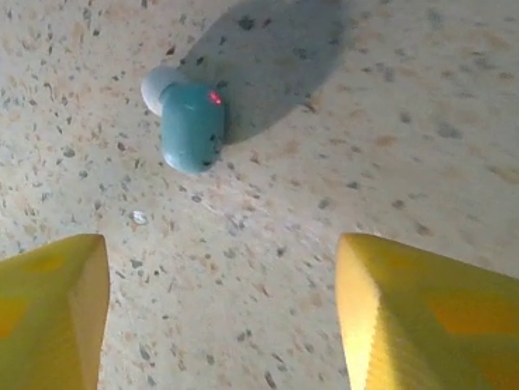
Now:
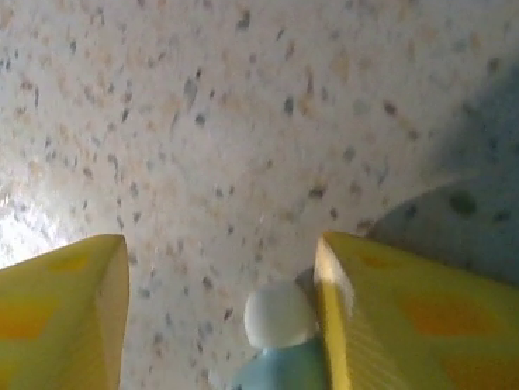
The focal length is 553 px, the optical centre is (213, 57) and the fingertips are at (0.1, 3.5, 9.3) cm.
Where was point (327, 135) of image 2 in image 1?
[168, 12]
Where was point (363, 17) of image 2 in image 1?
out of view
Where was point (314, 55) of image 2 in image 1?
out of view
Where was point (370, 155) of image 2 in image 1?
[193, 14]
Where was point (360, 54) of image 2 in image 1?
out of view
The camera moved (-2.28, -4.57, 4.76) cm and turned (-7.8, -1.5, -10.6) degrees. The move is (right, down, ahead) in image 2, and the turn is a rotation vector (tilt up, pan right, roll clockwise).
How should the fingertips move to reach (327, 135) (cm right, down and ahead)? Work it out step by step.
In image 1: (168, 12)
Lens distortion: small
With the camera's turn undone = (168, 12) rotated by (7.8, 1.5, 10.6) degrees = (198, -71)
Disparity in y = -71 - 135 = -206 px
Pixels from centre = -71 - 57 = -128 px
Depth = (focal length × move down - pixels from centre × move ahead) / disparity = (553 × (-4.57) - (-128) × 4.76) / (-206) = (-2527.21 - (-609.28)) / (-206) = -1917.93 / (-206) = 9.3 cm
Right of the camera = (x - centre x) × depth / focal length = (327 - 213) × 9.3 / 553 = 1.9 cm
Down from the camera = (y - centre y) × depth / focal length = (135 - 57) × 9.3 / 553 = 1.3 cm
Offset = (right, down, depth) - fingertips = (1.9, 1.3, 9.3) - (0.1, 3.5, 9.3) = (1.8, -2.2, 0.0) cm
Between the fingers? no
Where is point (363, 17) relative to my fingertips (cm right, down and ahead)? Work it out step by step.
In image 1: out of view, so can't triangulate
Depth by eye ≈ 8.7 cm
Right of the camera = (x - centre x) × depth / focal length = (363 - 213) × 8.7 / 553 = 2.4 cm
Down from the camera = (y - centre y) × depth / focal length = (17 - 57) × 8.7 / 553 = -0.6 cm
Offset = (right, down, depth) - fingertips = (2.4, -0.6, 8.7) - (0.1, 3.5, 9.3) = (2.3, -4.1, -0.6) cm
Between the fingers? no
